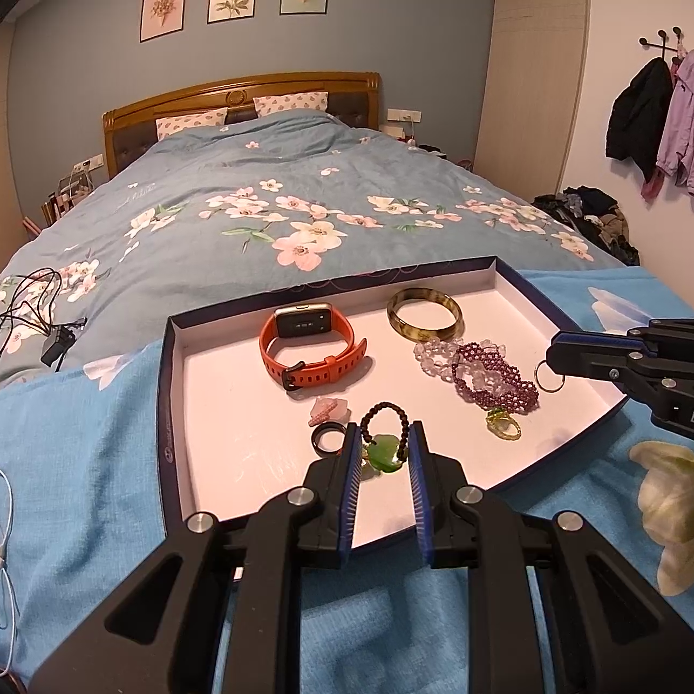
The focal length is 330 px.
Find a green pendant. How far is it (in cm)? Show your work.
Location: (383, 458)
Endpoints: (380, 434), (387, 472)
Size in the image = √((387 − 380)² + (472 − 434)²) = 39 px
Real size ≈ 1.6 cm
Depth = focal length × real size / size in the image = 330 × 1.6 / 39 = 13.5 cm
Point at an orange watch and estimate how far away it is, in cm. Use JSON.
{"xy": [305, 320], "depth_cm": 23.5}
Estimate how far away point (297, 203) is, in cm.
67.2
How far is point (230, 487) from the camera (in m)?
0.156
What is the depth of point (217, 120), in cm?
136.9
